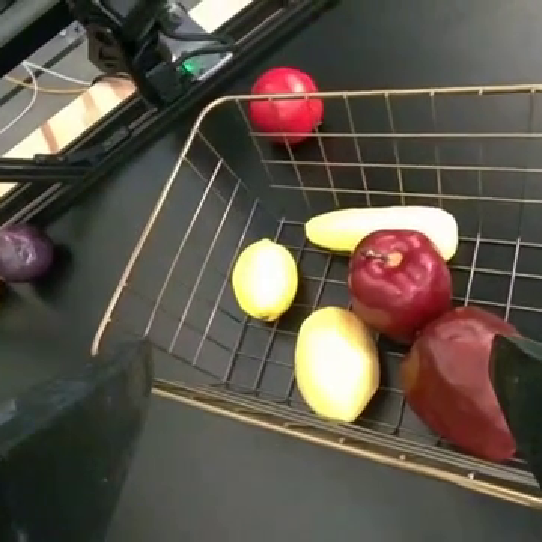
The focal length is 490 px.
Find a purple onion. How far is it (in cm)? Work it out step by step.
Pixel: (20, 247)
Endpoints: (18, 225), (18, 282)
Span in the image = 282 - 225 = 57 px
Actual span: about 6.1 cm
Depth = focal length * actual span / span in the image = 490 * 6.1 / 57 = 52.4 cm
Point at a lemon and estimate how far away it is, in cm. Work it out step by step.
Pixel: (264, 273)
Endpoints: (250, 313), (279, 246)
Span in the image = sqrt((279 - 250)^2 + (313 - 246)^2) = 73 px
Actual span: about 6.0 cm
Depth = focal length * actual span / span in the image = 490 * 6.0 / 73 = 40.3 cm
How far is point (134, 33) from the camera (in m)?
0.49
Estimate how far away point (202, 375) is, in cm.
41.3
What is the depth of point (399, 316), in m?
0.31
